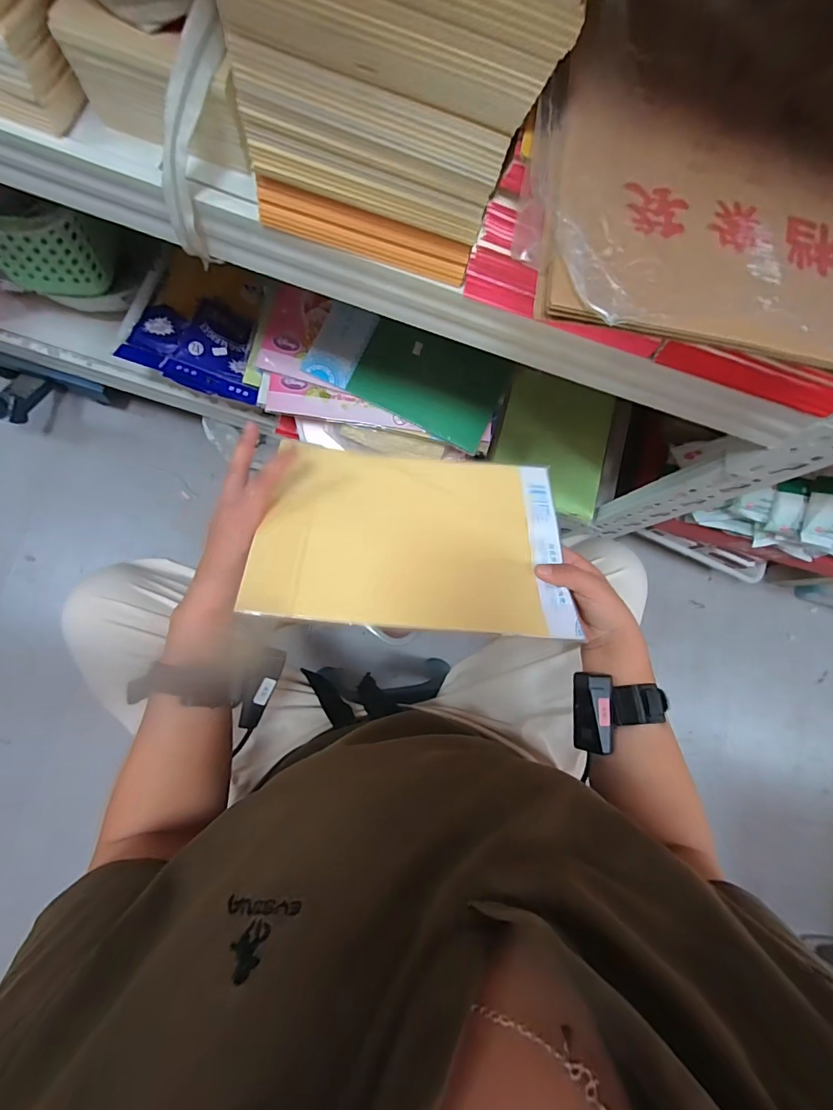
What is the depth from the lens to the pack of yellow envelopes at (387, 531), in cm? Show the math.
Opposite edges: (235, 601), (582, 632)
True span across the view ≈ 34.1 cm
Apparent span = √((582 - 235)² + (632 - 601)²) = 348 px
Focal length ≈ 440 px
Distance = focal length · true span / apparent span = 440 · 34.1 / 348 = 43.1 cm
